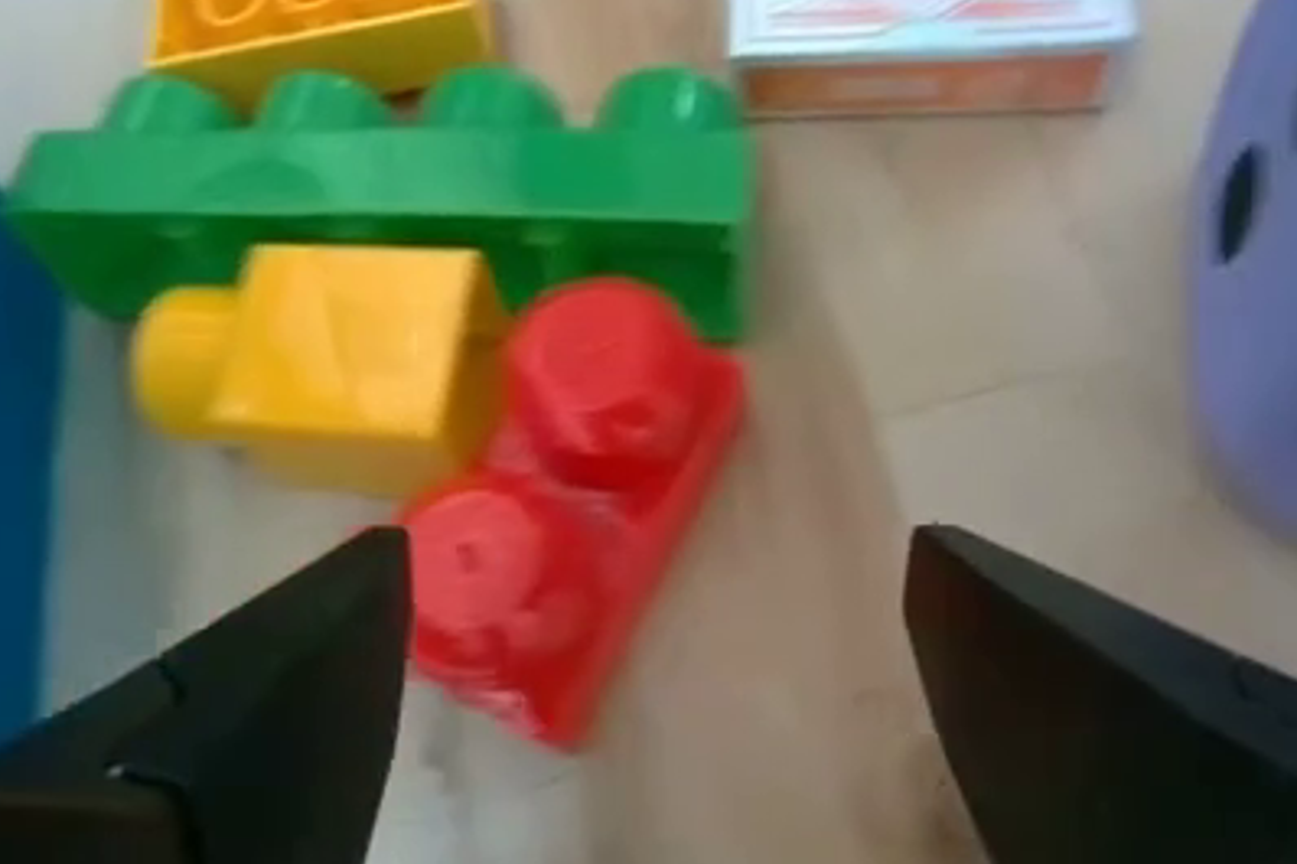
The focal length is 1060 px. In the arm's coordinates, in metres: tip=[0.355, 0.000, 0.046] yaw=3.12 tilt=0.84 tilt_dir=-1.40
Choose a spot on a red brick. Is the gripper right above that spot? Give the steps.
Red brick: at (558, 461)
Going straight down, the gripper lands at: (727, 684)
Gap right in the image: about -0.019 m
Gap up in the image: about 0.025 m
Image right, in the arm's axes = (cos(yaw), sin(yaw)) = (cos(3.12), sin(3.12)) = (-1.000, 0.022)
Image up, in the arm's axes = (-sin(yaw), cos(yaw)) = (-0.022, -1.000)
Move = gap right * image right + gap up * image up = -0.019 * (-1.000, 0.022) + 0.025 * (-0.022, -1.000) = (0.018, -0.025) m
New position = tip + move = (0.355, 0.000) + (0.018, -0.025) = (0.373, -0.025) m
Distance to move = sqrt(0.018^2 + (-0.025)^2) = 0.031 m
Lined up (within 0.02 m)? 0.031 >= 0.02, so no
